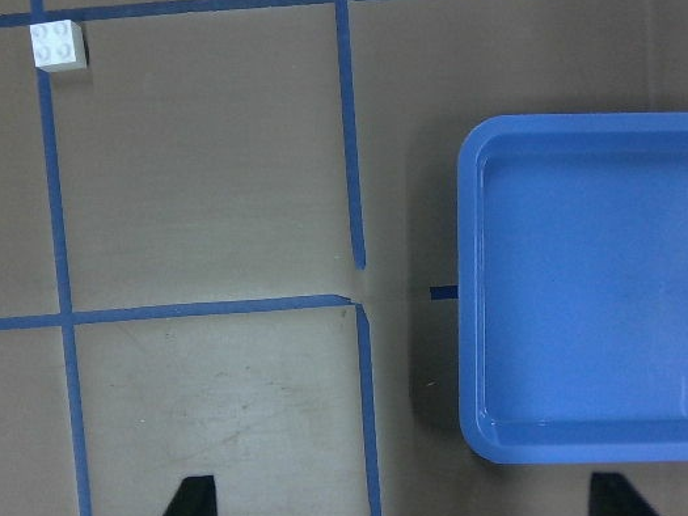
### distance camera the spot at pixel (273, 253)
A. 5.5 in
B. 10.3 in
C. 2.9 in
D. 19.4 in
D. 19.4 in

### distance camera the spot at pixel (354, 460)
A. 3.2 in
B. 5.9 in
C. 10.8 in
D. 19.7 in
D. 19.7 in

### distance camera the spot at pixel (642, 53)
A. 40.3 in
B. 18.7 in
B. 18.7 in

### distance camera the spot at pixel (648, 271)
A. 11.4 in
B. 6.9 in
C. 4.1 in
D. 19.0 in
D. 19.0 in

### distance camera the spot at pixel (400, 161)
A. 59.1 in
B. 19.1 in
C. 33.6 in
B. 19.1 in

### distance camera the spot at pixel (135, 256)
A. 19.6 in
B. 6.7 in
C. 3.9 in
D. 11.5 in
A. 19.6 in

